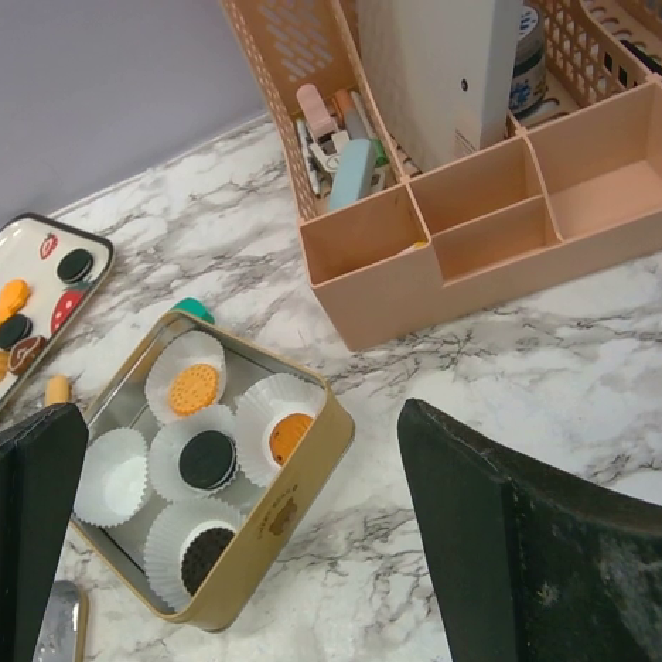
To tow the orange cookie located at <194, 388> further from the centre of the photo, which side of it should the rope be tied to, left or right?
left

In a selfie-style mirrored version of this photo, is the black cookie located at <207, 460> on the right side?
yes

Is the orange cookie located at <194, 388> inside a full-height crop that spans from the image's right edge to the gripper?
no

